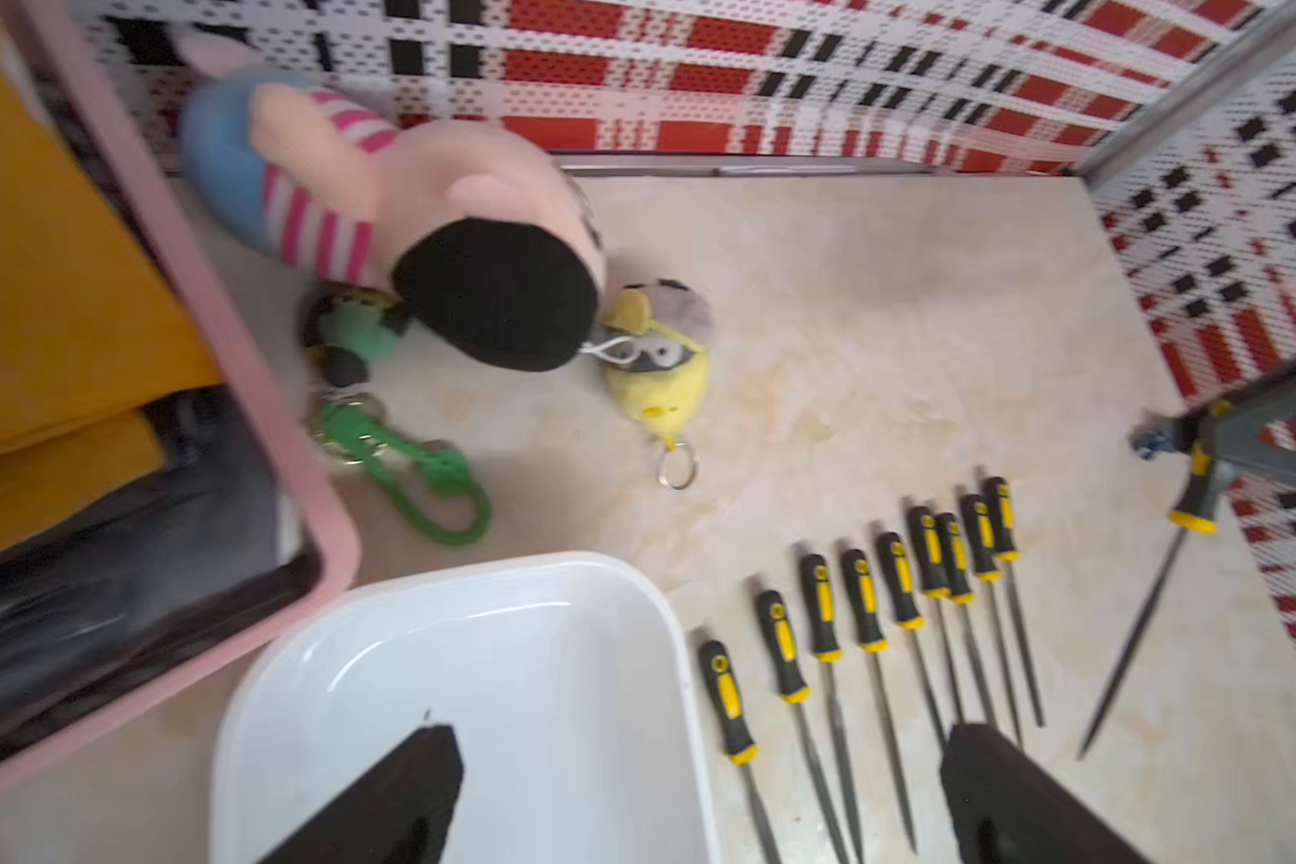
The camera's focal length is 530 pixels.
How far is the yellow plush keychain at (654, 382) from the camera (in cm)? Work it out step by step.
Physical size ≈ 5.8 cm
Edges: (605, 376), (706, 389)
Apparent size = √((706 - 605)² + (389 - 376)²) = 102 px
Depth = focal length · physical size / apparent size = 530 · 5.8 / 102 = 30.1 cm
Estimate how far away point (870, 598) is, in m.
0.34
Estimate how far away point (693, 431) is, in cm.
34.2
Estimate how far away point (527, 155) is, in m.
0.22
